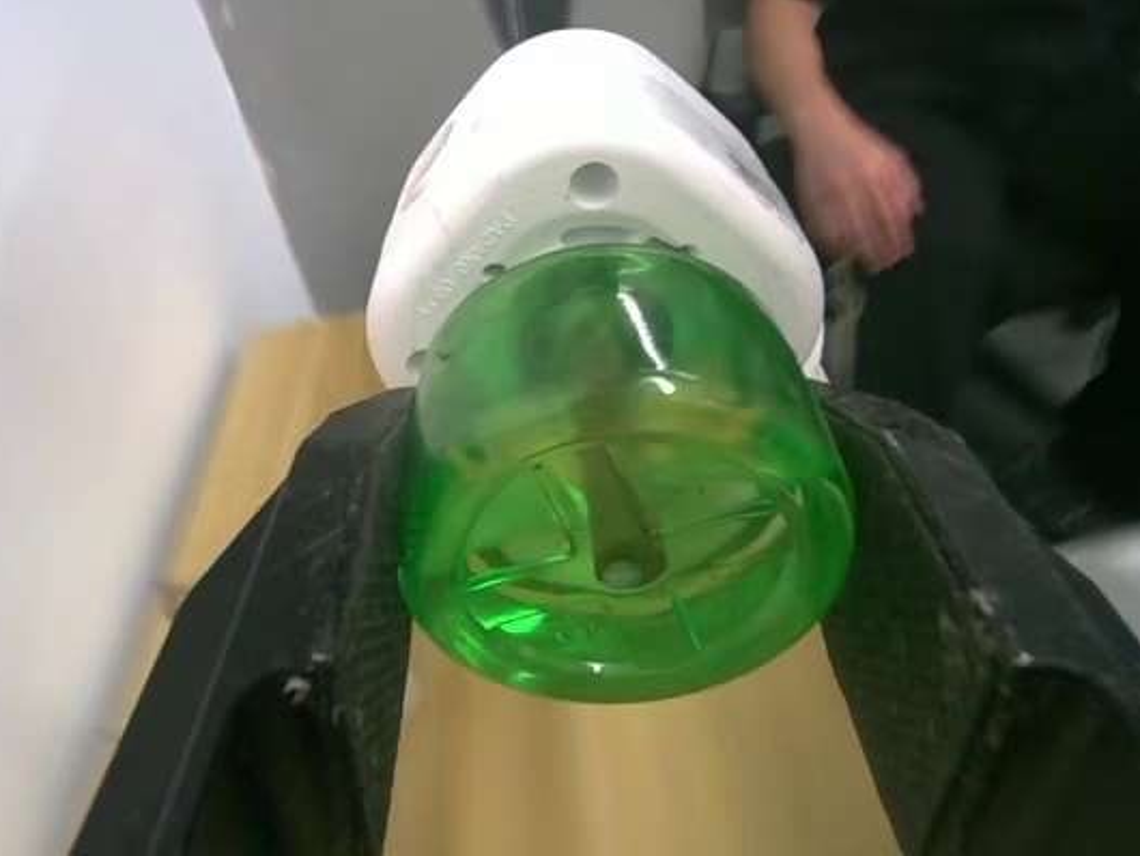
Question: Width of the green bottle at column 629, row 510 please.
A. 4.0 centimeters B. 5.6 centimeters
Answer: A

